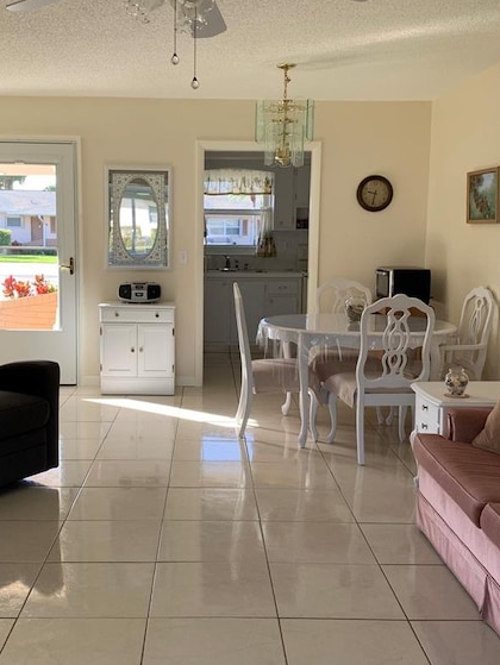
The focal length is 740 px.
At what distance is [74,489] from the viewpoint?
154 inches

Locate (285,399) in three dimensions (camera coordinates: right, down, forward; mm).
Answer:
(290, 556, 6221)

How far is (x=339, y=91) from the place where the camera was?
586 cm

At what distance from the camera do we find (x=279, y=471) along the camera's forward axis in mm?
4276

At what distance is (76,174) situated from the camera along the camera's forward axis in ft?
20.4

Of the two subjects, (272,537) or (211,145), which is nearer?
(272,537)

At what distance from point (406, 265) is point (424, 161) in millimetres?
899

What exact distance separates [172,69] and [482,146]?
2203 mm

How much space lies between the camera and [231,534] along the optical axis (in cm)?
337

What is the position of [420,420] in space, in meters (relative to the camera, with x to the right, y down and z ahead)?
(0.89, 0.46, 3.93)

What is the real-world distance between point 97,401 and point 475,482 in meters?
3.79

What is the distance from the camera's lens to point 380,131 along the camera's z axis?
635 centimetres

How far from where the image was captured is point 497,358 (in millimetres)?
4863

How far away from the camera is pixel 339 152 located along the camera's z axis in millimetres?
6345

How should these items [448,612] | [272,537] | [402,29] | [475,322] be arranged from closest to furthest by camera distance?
[448,612]
[272,537]
[402,29]
[475,322]

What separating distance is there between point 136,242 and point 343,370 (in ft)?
7.78

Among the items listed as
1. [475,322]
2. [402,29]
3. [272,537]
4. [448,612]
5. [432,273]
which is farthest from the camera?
[432,273]

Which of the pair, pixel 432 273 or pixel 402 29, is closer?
pixel 402 29

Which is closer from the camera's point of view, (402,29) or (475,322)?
(402,29)

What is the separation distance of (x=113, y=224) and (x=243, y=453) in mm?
2640

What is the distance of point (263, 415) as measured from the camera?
5637 millimetres

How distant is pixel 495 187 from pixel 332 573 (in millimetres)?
2910

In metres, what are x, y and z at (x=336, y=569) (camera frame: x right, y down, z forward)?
(0.35, 0.96, 3.05)
